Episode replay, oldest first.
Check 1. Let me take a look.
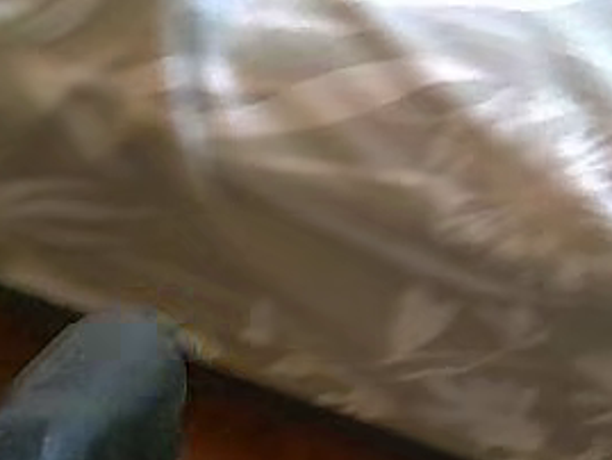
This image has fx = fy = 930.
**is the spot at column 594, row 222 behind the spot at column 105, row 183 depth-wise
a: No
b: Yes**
a

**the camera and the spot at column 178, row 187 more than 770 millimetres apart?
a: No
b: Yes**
a

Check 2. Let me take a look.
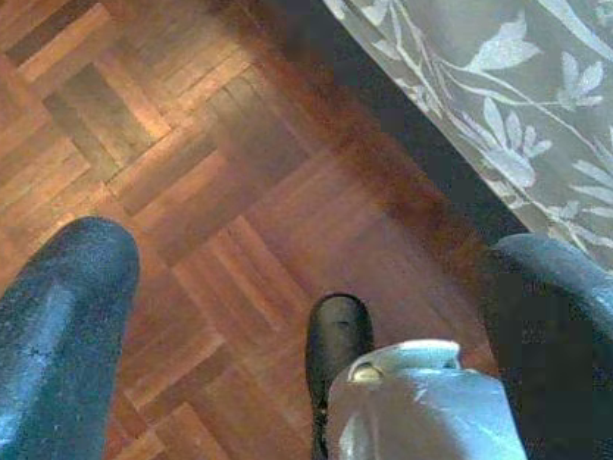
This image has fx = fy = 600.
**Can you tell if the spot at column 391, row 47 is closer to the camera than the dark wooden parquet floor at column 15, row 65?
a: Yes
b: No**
a

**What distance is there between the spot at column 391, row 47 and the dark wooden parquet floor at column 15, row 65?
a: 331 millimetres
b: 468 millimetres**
b

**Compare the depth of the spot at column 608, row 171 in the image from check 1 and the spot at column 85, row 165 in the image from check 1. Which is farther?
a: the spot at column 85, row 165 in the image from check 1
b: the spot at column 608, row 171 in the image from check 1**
a

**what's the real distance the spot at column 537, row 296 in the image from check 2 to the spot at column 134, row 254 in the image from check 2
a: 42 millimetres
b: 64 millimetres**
b

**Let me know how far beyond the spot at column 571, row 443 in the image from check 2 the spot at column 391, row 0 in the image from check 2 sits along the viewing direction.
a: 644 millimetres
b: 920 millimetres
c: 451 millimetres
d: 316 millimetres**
d

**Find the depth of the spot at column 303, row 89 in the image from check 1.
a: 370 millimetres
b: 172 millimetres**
a

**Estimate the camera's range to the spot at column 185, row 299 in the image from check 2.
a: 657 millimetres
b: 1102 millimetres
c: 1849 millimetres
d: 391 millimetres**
a

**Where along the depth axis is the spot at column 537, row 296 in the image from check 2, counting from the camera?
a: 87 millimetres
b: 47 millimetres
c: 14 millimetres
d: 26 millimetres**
a

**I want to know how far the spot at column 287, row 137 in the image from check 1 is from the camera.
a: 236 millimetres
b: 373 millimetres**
b

